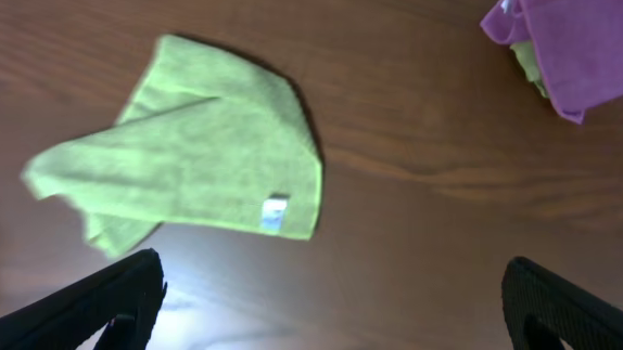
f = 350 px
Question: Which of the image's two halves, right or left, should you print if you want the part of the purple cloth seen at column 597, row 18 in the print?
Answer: Right

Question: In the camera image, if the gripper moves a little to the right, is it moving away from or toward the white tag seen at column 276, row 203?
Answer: Away from

